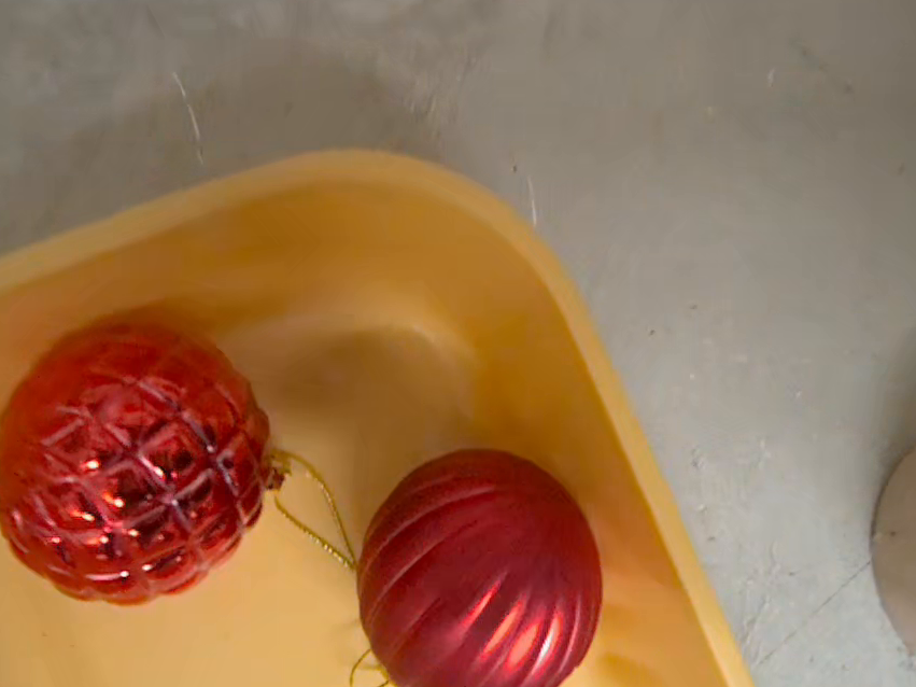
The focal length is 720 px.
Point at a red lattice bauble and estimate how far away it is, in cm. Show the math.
Position in the image: (129, 478)
Edges: (22, 381), (236, 545)
Size in pixels = √((236 − 22)² + (545 − 381)²) = 270 px
Real size ≈ 5.3 cm
Depth = focal length × real size / size in pixels = 720 × 5.3 / 270 = 14.1 cm
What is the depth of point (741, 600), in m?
0.22
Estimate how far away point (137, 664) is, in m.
0.18
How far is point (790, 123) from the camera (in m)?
0.25
